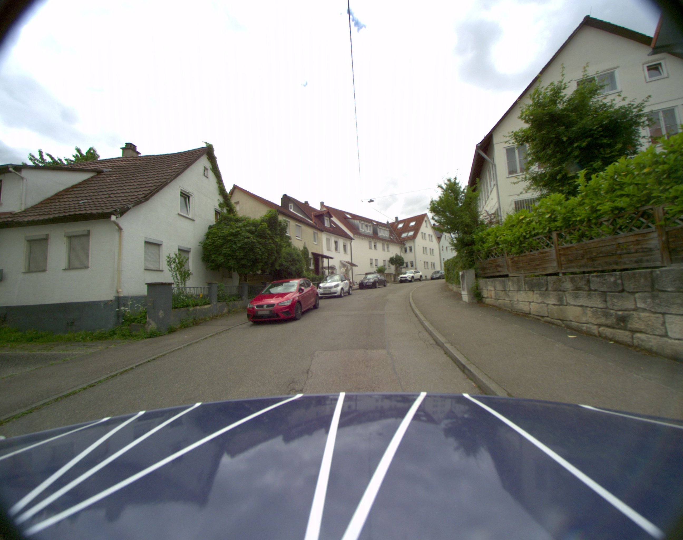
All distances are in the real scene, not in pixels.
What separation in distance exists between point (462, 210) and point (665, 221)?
5731 millimetres

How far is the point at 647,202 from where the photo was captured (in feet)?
11.3

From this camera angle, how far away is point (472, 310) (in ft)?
25.2

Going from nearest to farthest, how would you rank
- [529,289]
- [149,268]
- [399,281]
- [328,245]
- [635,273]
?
[635,273] → [529,289] → [149,268] → [328,245] → [399,281]

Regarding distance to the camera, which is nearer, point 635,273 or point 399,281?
point 635,273

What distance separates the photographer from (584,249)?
4.44 m

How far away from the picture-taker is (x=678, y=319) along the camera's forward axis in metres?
2.81

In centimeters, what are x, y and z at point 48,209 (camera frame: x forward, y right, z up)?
(886, -1089, 232)

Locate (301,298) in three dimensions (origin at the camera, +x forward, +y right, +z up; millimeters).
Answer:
(8670, -1510, -917)

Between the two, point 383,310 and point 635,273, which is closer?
point 635,273

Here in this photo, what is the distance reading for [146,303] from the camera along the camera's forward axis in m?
7.29

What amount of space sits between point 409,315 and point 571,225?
5.06m

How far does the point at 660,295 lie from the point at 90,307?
1267 centimetres

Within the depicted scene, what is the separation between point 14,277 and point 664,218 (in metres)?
16.0

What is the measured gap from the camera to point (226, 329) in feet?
27.2

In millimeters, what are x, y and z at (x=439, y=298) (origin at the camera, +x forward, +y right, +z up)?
(10766, 4329, -1178)

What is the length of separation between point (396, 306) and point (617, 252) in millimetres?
7372

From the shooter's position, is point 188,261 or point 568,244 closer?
point 568,244

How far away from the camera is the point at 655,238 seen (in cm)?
334

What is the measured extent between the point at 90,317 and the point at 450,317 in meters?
11.0

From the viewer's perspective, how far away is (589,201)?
14.2 feet

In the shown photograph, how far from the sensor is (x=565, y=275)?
488 cm

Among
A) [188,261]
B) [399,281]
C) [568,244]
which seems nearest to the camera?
[568,244]
